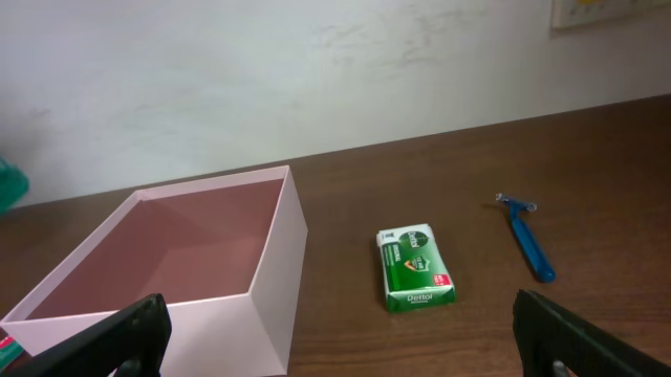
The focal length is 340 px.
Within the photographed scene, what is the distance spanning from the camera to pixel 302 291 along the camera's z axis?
33.9 cm

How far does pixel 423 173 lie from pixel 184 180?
450 millimetres

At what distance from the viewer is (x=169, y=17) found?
532mm

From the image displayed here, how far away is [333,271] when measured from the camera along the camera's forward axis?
35.5cm

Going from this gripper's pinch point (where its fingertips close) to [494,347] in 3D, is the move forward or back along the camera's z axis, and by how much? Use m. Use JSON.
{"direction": "forward", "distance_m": 0.157}

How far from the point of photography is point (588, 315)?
0.26 meters

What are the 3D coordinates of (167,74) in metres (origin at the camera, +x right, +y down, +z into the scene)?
(-0.281, -0.191, 0.575)

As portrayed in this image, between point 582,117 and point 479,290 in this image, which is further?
point 582,117

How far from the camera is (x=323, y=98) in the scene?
23.30 inches

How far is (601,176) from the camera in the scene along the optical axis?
1.346ft

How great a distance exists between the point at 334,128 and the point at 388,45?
165 millimetres

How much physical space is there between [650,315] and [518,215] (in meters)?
0.13

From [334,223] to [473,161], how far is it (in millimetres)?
231

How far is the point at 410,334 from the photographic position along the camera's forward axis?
27.4cm

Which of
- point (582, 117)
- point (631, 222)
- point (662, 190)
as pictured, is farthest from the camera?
point (582, 117)

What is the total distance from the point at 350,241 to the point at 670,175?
1.232 feet

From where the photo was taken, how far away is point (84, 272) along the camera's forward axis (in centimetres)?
31.3

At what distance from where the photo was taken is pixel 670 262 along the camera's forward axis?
0.29 m

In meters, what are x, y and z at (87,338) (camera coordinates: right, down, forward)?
(-0.051, 0.032, 0.070)

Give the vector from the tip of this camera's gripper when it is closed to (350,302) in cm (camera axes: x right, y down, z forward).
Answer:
(1.7, 7.2, 22.1)

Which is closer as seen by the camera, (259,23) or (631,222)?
(631,222)

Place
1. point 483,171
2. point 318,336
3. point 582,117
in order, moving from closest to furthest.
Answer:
point 318,336 → point 483,171 → point 582,117

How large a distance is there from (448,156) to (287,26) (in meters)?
0.33

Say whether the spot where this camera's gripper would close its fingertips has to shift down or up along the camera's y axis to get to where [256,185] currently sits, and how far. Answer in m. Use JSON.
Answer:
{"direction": "up", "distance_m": 0.036}

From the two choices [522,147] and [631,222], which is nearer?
[631,222]

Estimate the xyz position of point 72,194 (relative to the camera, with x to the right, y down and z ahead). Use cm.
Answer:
(-53.5, 1.4, 69.5)

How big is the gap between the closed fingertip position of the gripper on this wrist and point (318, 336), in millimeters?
216
